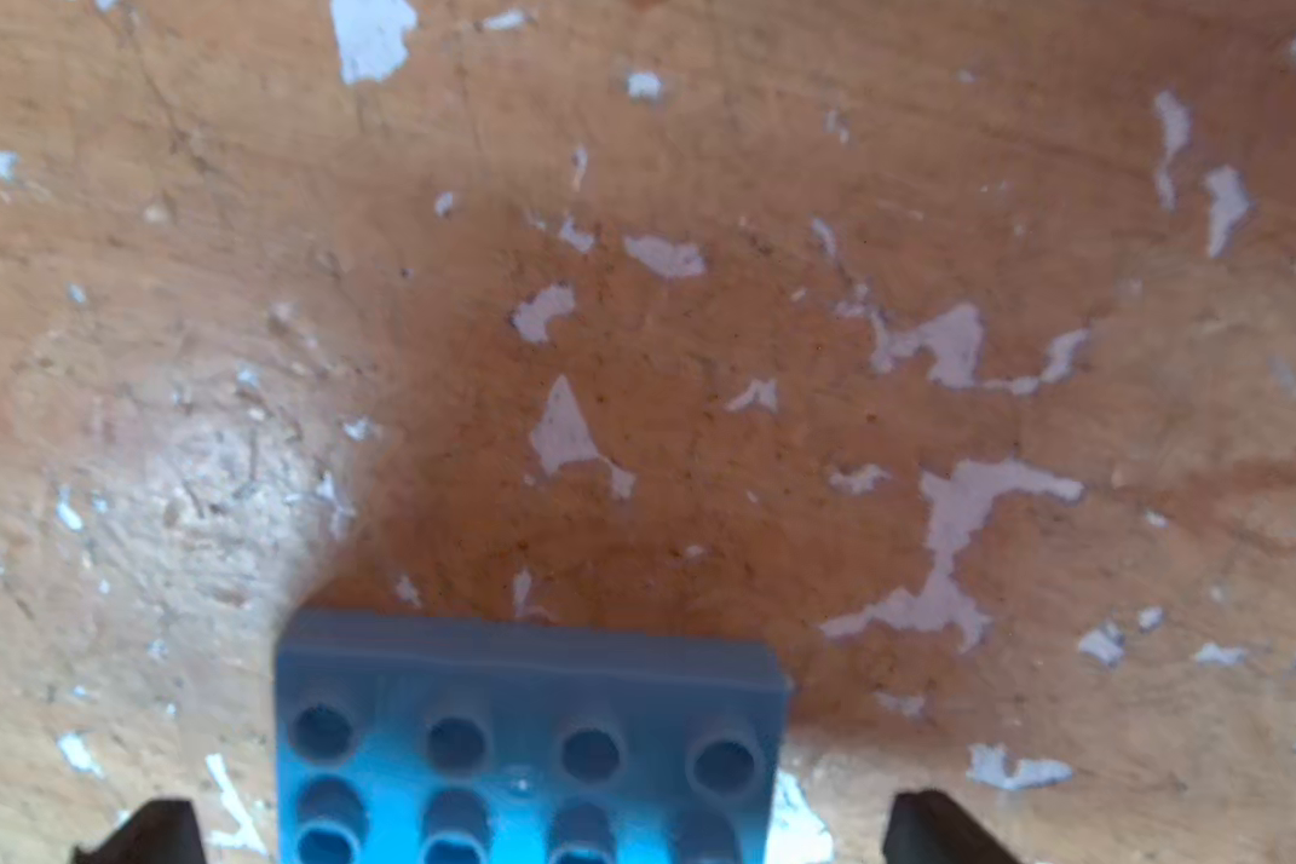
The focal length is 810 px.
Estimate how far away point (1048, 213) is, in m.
0.09
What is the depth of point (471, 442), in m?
0.10
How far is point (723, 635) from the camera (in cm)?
10.8
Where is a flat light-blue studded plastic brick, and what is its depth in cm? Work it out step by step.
Location: (518, 761)
Opposite edges: (277, 743), (781, 785)
Span in pixels = sqrt((781 - 277)**2 + (785 - 743)**2) = 506 px
True span ~ 6.1 cm
Depth = focal length * true span / span in pixels = 810 * 6.1 / 506 = 9.8 cm
